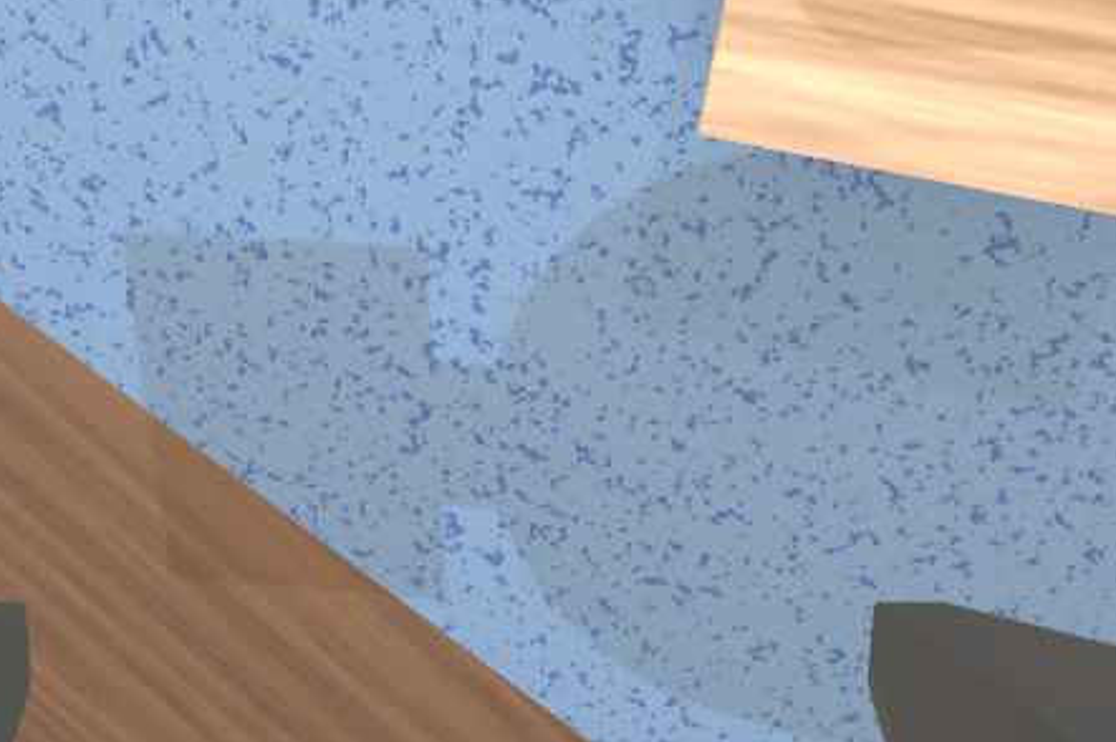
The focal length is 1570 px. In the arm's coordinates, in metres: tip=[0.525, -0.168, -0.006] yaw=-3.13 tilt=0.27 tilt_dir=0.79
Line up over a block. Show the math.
Block: pixel (1011, 8)
Spot straight below the gripper: (551, 324)
Gap right in the image: about 0.035 m
Gap up in the image: about 0.041 m
Image right, in the arm's axes = (cos(yaw), sin(yaw)) = (cos(-3.13), sin(-3.13)) = (-1.000, -0.012)
Image up, in the arm's axes = (-sin(yaw), cos(yaw)) = (0.012, -1.000)
Move = gap right * image right + gap up * image up = 0.035 * (-1.000, -0.012) + 0.041 * (0.012, -1.000) = (-0.035, -0.041) m
New position = tip + move = (0.525, -0.168) + (-0.035, -0.041) = (0.490, -0.209) m
Length of the move = sqrt((-0.035)^2 + (-0.041)^2) = 0.054 m
Lined up before the move (within 0.02 m)? 0.054 >= 0.02, so no
